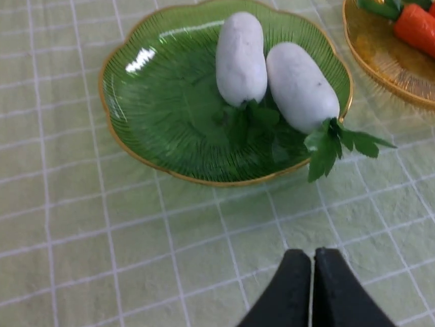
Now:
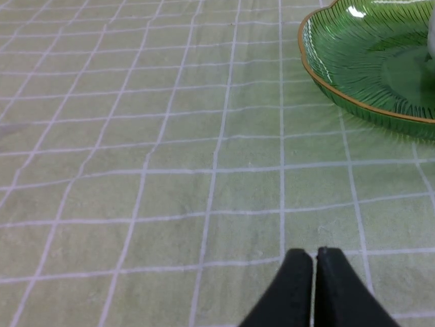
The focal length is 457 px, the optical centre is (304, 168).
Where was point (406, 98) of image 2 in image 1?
[206, 135]
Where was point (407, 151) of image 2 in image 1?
[208, 193]
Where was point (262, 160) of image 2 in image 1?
[90, 224]
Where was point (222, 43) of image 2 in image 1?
[23, 81]
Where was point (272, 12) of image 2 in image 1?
[68, 31]
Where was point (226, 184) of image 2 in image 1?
[62, 255]
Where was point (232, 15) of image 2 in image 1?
[25, 38]
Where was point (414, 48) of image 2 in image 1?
[209, 75]
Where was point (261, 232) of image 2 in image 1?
[101, 296]
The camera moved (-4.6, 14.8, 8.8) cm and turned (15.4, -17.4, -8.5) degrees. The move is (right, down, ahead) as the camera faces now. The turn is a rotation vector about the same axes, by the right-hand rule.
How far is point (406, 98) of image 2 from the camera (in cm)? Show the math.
In image 1: (206, 135)
Lens distortion: small
With the camera's turn undone = (206, 135) rotated by (-15.4, 17.4, 8.5) degrees = (343, 255)
Disparity in y = 255 - 98 = 157 px
Pixels from centre = 255 - 168 = 87 px
Depth = (focal length * move down - pixels from centre * move ahead) / disparity = (457 * 14.8 - 87 * 8.8) / 157 = (6763.6 - 765.6) / 157 = 5998 / 157 = 38.2 cm
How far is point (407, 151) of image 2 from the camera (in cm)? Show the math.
In image 1: (208, 193)
Lens distortion: small
With the camera's turn undone = (208, 193) rotated by (-15.4, 17.4, 8.5) degrees = (335, 315)
Disparity in y = 315 - 151 = 164 px
Pixels from centre = 315 - 168 = 147 px
Depth = (focal length * move down - pixels from centre * move ahead) / disparity = (457 * 14.8 - 147 * 8.8) / 164 = (6763.6 - 1293.6) / 164 = 5470 / 164 = 33.4 cm
